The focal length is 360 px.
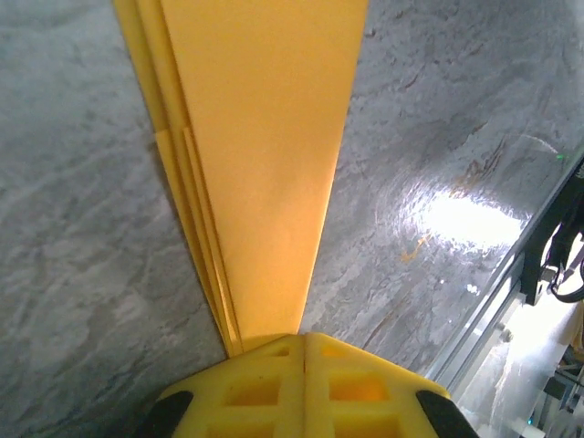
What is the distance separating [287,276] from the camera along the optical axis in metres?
0.08

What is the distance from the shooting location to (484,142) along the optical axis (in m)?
0.14

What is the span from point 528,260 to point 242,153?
0.24 metres

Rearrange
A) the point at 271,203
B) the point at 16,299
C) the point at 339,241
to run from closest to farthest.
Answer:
the point at 16,299
the point at 271,203
the point at 339,241

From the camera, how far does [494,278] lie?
0.665 ft

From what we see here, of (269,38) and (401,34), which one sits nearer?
(269,38)

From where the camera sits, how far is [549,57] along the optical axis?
0.511ft

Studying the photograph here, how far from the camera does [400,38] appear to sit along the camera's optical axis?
0.08 m

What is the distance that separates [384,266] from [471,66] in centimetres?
6.8

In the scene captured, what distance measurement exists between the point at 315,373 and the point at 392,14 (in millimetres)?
79

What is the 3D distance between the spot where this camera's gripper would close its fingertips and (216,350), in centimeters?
2.7

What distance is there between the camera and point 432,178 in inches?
4.56

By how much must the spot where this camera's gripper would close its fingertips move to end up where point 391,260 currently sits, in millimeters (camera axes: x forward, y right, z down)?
(21, 29, -22)

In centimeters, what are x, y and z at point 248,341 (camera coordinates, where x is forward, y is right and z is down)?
(7.9, -1.1, 2.7)

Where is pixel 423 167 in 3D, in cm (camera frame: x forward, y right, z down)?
(11.0, 3.9, -1.6)

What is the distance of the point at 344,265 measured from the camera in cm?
9.7

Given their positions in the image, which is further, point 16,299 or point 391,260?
point 391,260

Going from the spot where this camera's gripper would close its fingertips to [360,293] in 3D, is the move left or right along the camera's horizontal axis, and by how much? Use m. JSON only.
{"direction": "right", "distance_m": 0.018}

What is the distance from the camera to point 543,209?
9.17 inches

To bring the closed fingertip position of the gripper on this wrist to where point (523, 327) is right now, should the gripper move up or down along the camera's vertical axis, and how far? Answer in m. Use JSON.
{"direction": "down", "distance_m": 0.056}

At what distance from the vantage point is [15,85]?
41 mm

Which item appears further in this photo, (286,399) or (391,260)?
(391,260)

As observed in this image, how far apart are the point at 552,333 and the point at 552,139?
0.37 metres

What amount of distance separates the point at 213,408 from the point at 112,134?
46 millimetres

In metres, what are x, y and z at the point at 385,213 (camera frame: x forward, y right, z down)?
(0.103, 0.026, -0.002)

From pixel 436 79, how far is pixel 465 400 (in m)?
0.22

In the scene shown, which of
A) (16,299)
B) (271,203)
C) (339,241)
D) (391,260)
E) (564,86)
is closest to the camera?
(16,299)
